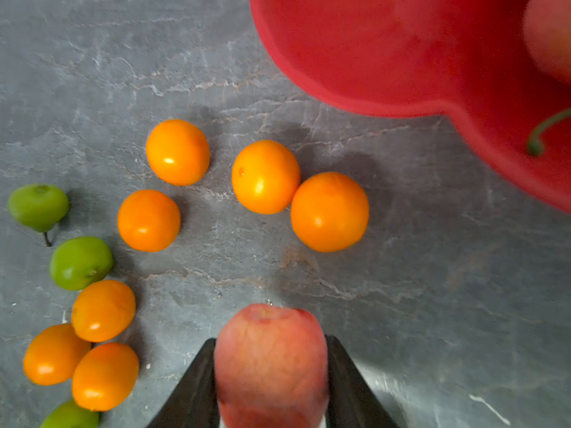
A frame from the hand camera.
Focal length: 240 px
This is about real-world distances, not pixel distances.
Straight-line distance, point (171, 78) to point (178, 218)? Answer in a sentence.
A straight line from point (171, 78) to point (178, 218) would be 8.6 cm long.
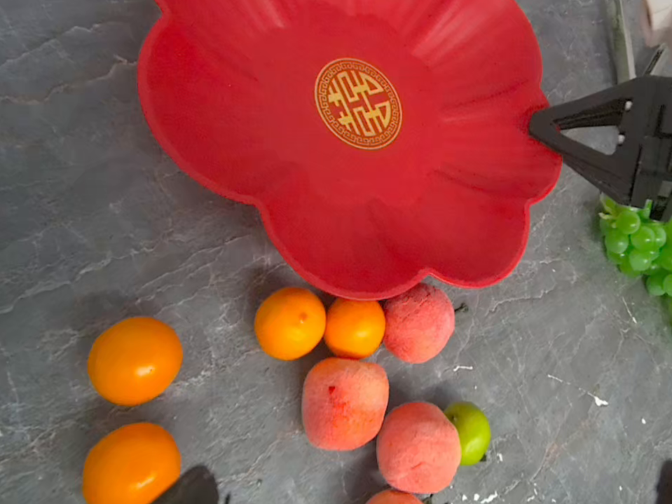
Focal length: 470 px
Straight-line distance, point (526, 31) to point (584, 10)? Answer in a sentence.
A straight line from point (526, 31) to point (584, 10) would be 20.3 cm long.
